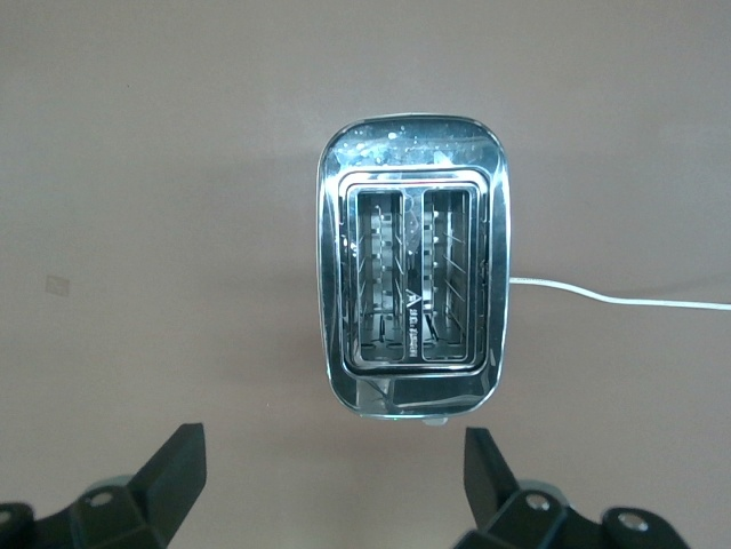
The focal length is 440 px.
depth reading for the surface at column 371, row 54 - 49.6 cm.
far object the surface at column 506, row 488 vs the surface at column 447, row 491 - The surface at column 447, row 491.
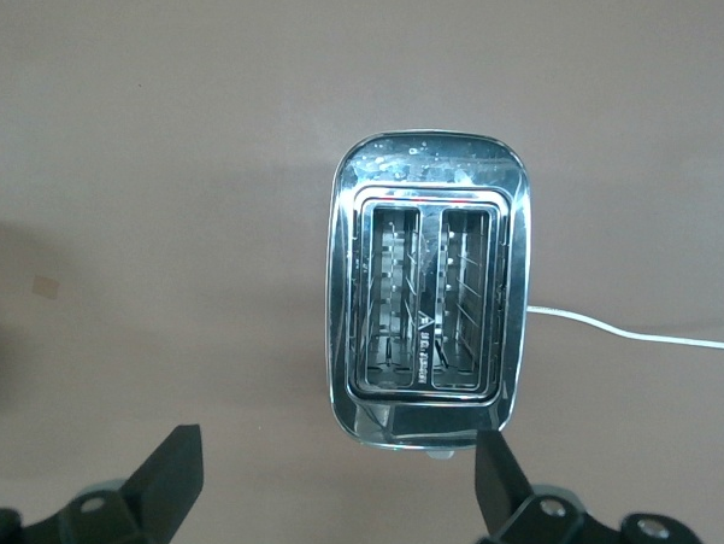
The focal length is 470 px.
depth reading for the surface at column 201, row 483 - 15.6 cm.
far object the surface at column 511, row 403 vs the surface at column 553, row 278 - The surface at column 553, row 278.
